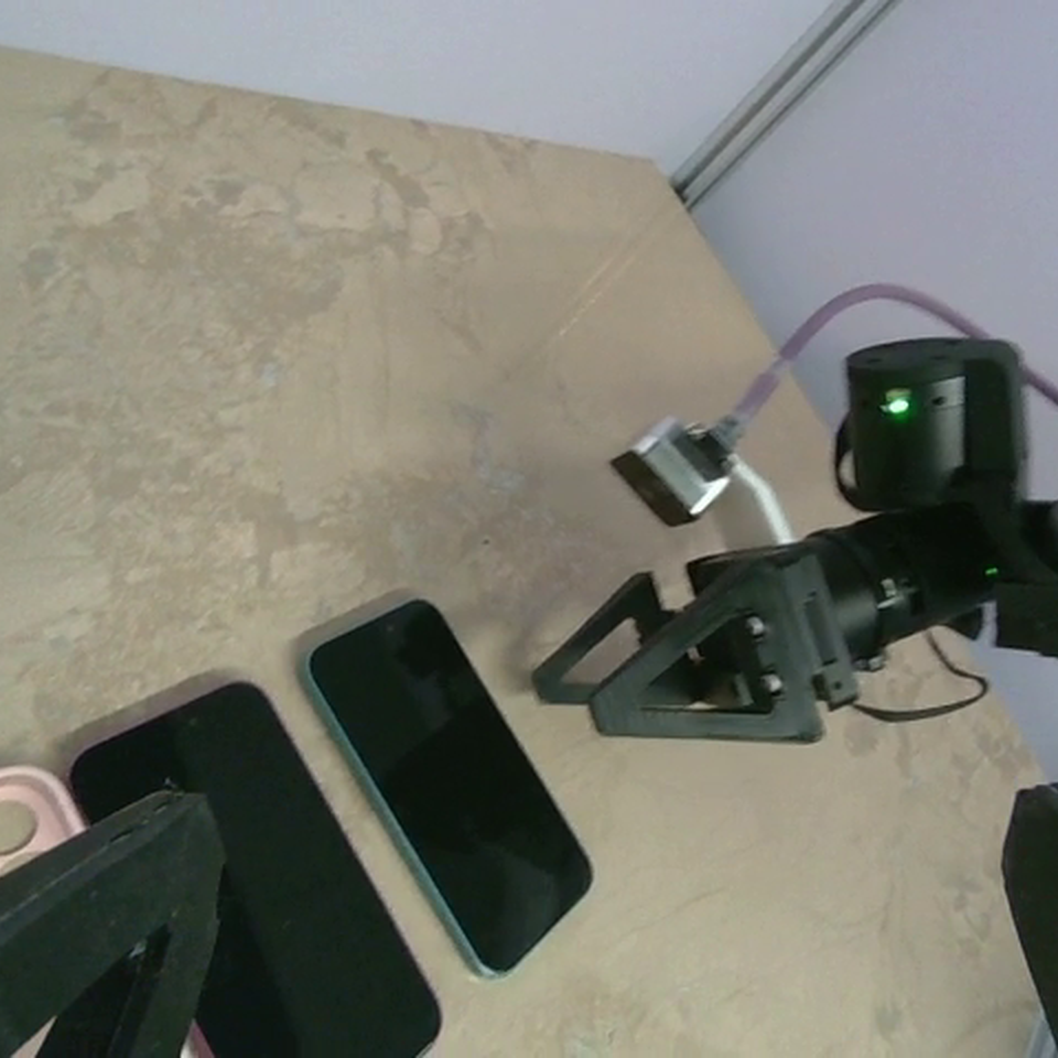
Please estimate the real-world length of the teal phone at <446, 776>, taking its longest visible dimension.
[A] 8 in
[B] 6 in
[B] 6 in
At what distance from the camera does the teal phone at <446, 776> appear?
[A] 14 in
[B] 9 in
[A] 14 in
